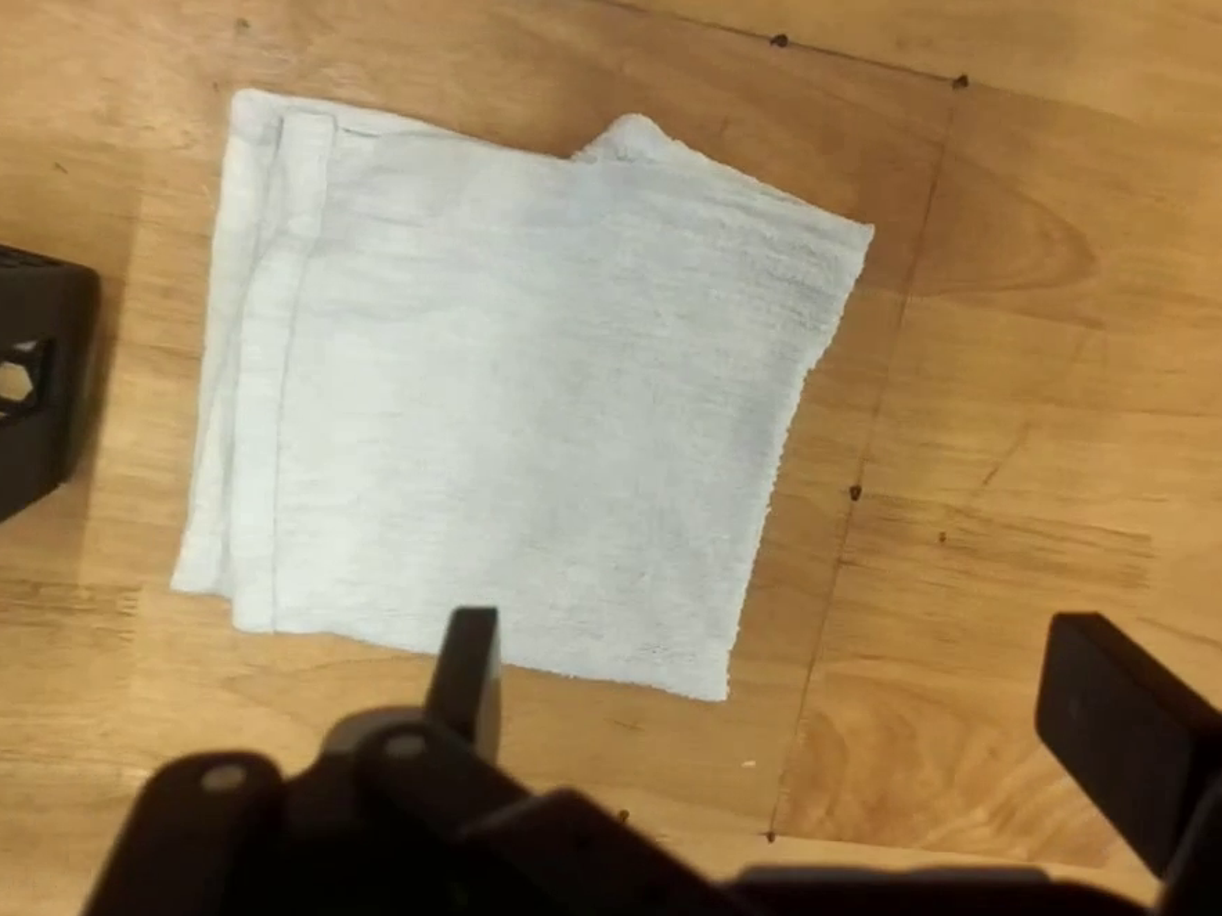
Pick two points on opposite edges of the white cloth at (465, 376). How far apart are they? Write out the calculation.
True size ≈ 21.3 cm
Edge pixels: (206, 338), (786, 425)
Apparent size = √((786 - 206)² + (425 - 338)²) = 586 px
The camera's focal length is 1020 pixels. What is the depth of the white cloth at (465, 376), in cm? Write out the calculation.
Depth = focal length · true size / apparent size = 1020 · 21.3 / 586 = 37.1 cm
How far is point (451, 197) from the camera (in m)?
0.347
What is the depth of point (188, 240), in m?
0.351
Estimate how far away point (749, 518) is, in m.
0.389
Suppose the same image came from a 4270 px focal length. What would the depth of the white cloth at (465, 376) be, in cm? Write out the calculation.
Depth = focal length · true size / apparent size = 4270 · 21.3 / 586 = 155.2 cm
